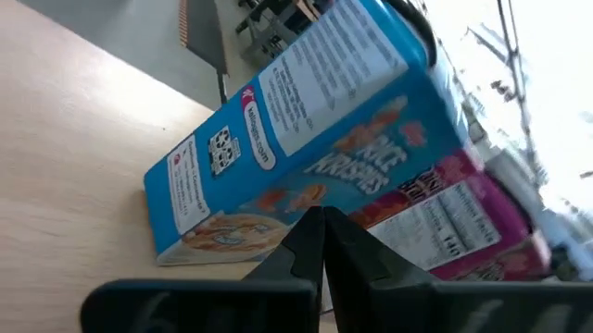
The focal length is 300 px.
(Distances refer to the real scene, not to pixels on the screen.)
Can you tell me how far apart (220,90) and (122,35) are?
2.213 feet

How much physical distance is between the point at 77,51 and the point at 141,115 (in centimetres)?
8.8

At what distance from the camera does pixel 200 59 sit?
218.3 cm

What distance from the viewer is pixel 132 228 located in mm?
251

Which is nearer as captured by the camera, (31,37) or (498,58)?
(31,37)

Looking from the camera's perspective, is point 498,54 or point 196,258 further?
point 498,54

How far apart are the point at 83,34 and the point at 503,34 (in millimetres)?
4212

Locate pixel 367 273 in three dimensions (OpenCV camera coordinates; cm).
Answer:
(1.4, 2.1, 6.1)

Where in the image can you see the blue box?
[306, 140]

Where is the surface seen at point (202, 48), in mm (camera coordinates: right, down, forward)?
(-732, -922, 2284)

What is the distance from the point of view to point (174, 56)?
1.961 metres

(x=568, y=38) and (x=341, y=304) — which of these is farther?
(x=568, y=38)

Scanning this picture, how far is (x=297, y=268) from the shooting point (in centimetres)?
6.2

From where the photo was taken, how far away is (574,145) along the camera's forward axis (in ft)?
10.862

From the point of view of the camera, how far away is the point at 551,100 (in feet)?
11.204

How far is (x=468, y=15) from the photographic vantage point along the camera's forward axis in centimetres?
373.8

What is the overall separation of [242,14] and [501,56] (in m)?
3.130

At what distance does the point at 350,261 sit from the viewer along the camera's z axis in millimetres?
69
